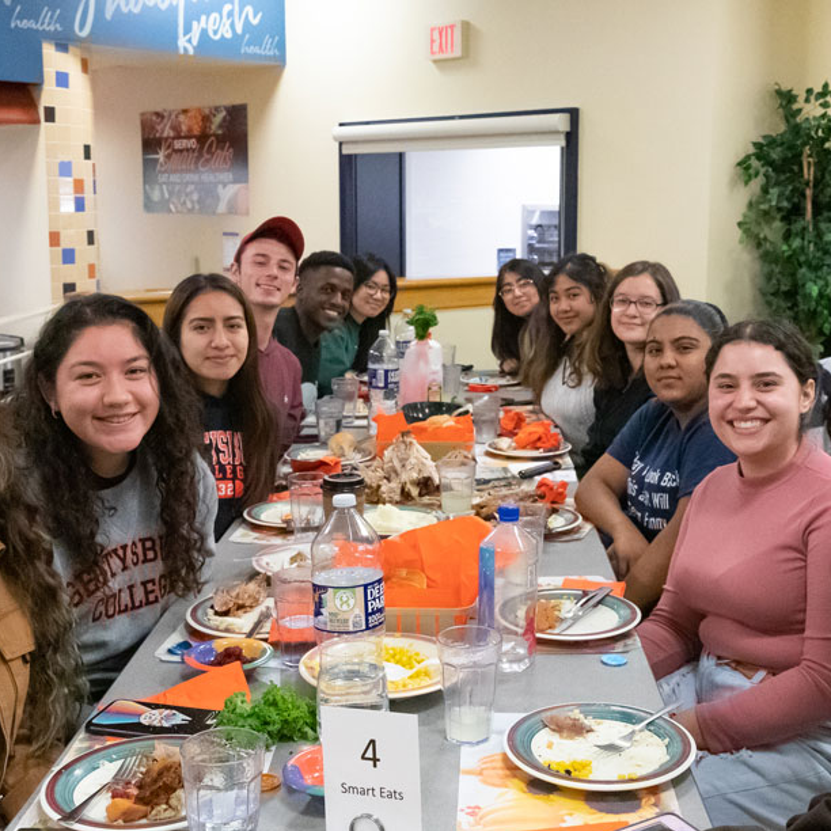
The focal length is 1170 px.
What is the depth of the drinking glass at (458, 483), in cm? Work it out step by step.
Endpoints: (454, 450), (460, 515)
Real size ≈ 16.9 cm
Size in the image = √((460 - 454)² + (515 - 450)²) = 65 px
Depth = focal length × real size / size in the image = 1170 × 16.9 / 65 = 304.2 cm
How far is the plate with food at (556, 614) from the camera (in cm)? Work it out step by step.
Endpoints: (499, 618), (641, 618)
Real size ≈ 26.5 cm
Size in the image = 641 - 499 = 142 px
Depth = focal length × real size / size in the image = 1170 × 26.5 / 142 = 218.3 cm
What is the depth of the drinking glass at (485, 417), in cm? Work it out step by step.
Endpoints: (485, 392), (485, 444)
Real size ≈ 18.4 cm
Size in the image = 444 - 392 = 52 px
Depth = focal length × real size / size in the image = 1170 × 18.4 / 52 = 414.0 cm
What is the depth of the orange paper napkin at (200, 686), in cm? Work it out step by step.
Endpoints: (148, 702), (238, 663)
Real size ≈ 15.8 cm
Size in the image = √((238 - 148)² + (702 - 663)²) = 98 px
Depth = focal length × real size / size in the image = 1170 × 15.8 / 98 = 188.6 cm
